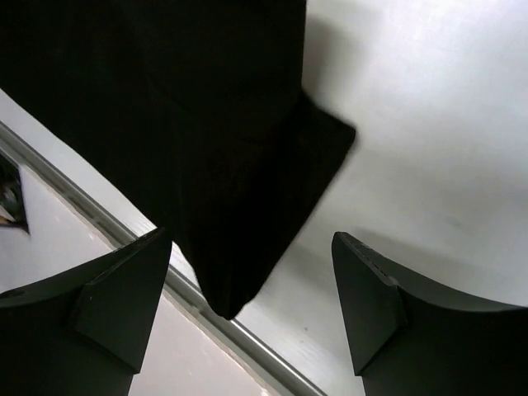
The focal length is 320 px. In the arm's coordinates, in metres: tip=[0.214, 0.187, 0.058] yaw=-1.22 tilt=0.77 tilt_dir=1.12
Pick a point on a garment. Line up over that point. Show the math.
Garment: pixel (211, 168)
Spot straight below the gripper: (295, 210)
Offset right in the image ≈ -0.026 m
Offset up in the image ≈ 0.029 m
Image right, in the arm's axes = (cos(yaw), sin(yaw)) = (cos(-1.22), sin(-1.22)) = (0.344, -0.939)
Image up, in the arm's axes = (-sin(yaw), cos(yaw)) = (0.939, 0.344)
Move = offset right × image right + offset up × image up = -0.026 × (0.344, -0.939) + 0.029 × (0.939, 0.344) = (0.018, 0.034) m
New position = tip + move = (0.214, 0.187) + (0.018, 0.034) = (0.232, 0.221) m
Length of the move = √(0.018² + 0.034²) = 0.038 m
Already lined up (within 0.02 m)? 0.038 ≥ 0.02, so no
